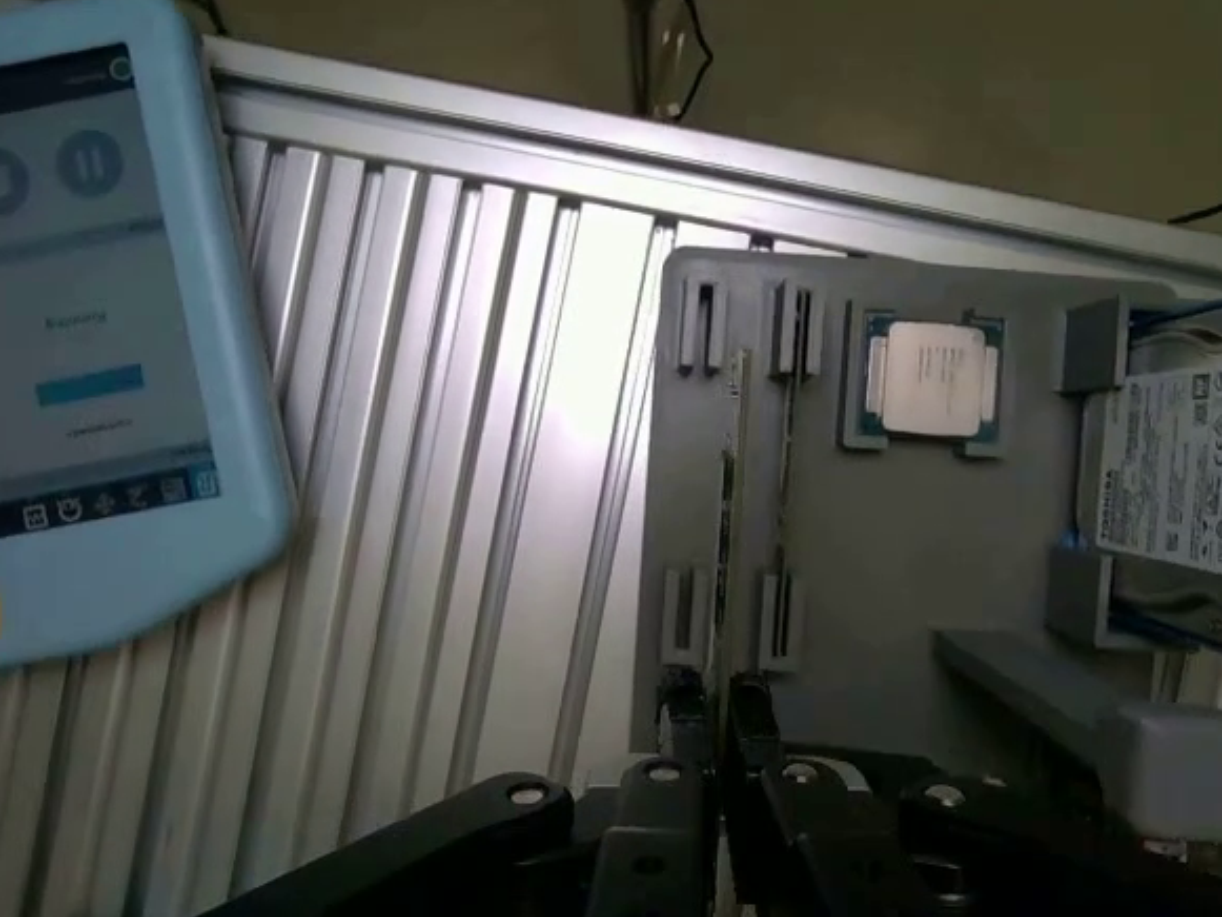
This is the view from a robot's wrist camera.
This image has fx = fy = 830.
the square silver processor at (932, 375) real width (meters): 0.050
